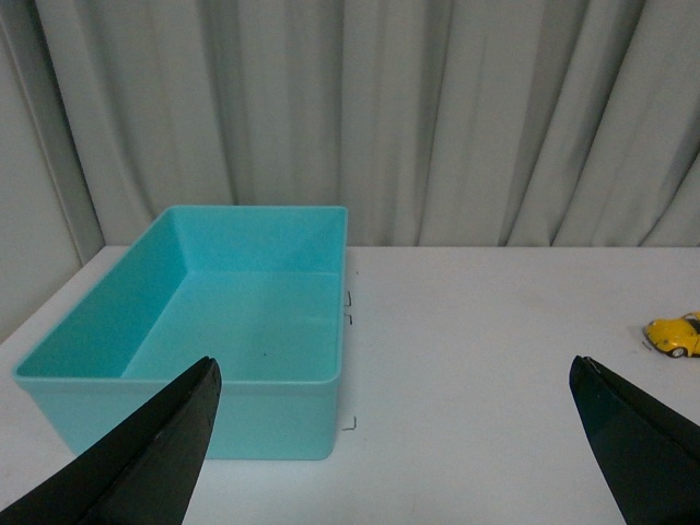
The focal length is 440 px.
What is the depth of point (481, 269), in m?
0.67
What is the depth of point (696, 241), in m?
0.65
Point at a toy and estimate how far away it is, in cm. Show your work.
Position in the image: (675, 334)
Edges: (671, 318), (671, 356)
Size in pixels = 356 - 318 = 38 px
Physical size ≈ 4.3 cm
Distance from the camera = focal length · physical size / size in pixels = 440 · 4.3 / 38 = 49.8 cm
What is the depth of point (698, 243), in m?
0.65
